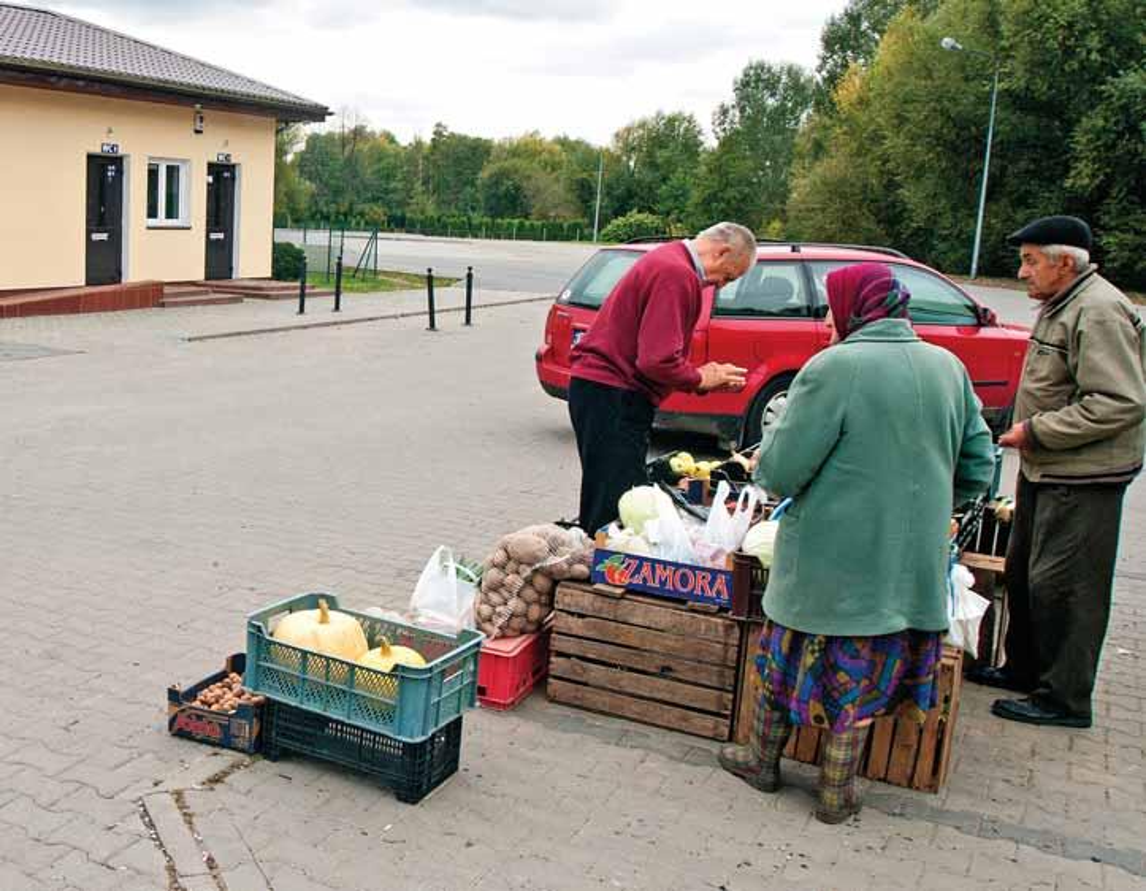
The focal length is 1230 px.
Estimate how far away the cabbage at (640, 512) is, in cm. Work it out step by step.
Endpoints: (638, 486), (638, 533)
Real size ≈ 20.2 cm
Apparent size = 533 - 486 = 47 px
Distance from the camera = focal length * real size / apparent size = 1230 * 20.2 / 47 = 528.6 cm
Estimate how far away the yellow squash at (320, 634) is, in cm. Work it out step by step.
Endpoints: (275, 623), (369, 649)
Real size ≈ 35.8 cm
Apparent size = sqrt((369 - 275)^2 + (649 - 623)^2) = 98 px
Distance from the camera = focal length * real size / apparent size = 1230 * 35.8 / 98 = 449.3 cm
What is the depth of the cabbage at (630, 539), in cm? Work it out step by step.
Endpoints: (601, 534), (650, 547)
Real size ≈ 20.9 cm
Apparent size = sqrt((650 - 601)^2 + (547 - 534)^2) = 51 px
Distance from the camera = focal length * real size / apparent size = 1230 * 20.9 / 51 = 504.1 cm
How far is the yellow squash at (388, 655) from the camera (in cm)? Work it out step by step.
Endpoints: (357, 662), (426, 663)
Real size ≈ 24.7 cm
Apparent size = sqrt((426 - 357)^2 + (663 - 662)^2) = 69 px
Distance from the camera = focal length * real size / apparent size = 1230 * 24.7 / 69 = 440.3 cm
